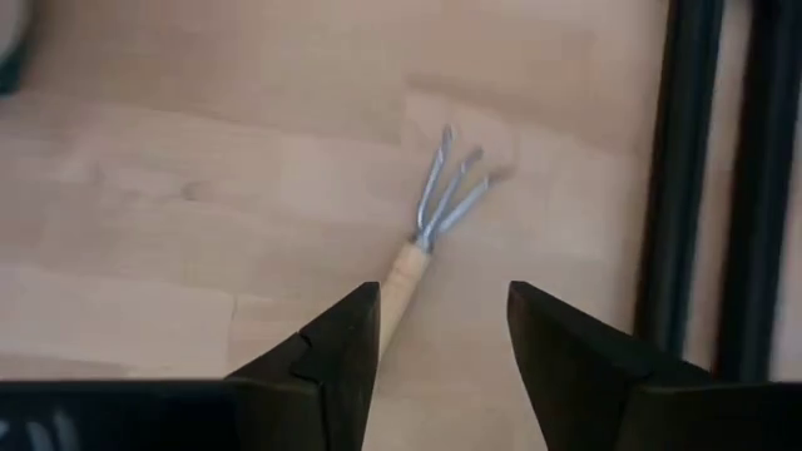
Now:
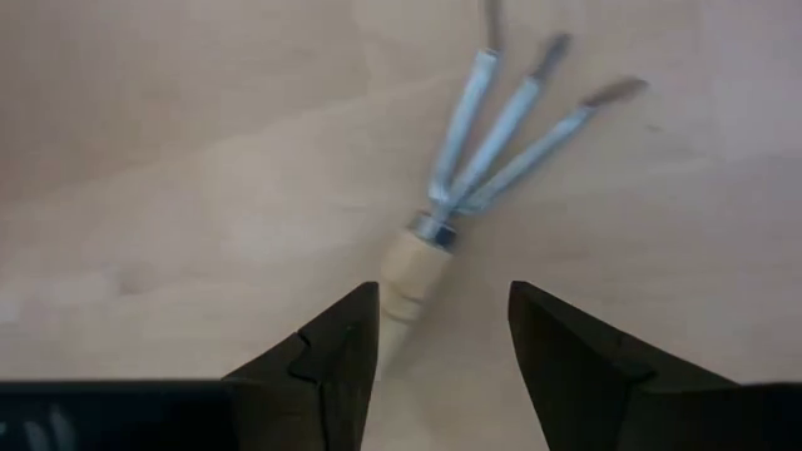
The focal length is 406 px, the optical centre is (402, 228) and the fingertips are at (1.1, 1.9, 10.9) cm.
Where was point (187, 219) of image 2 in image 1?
[250, 168]
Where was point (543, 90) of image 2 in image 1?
[467, 172]
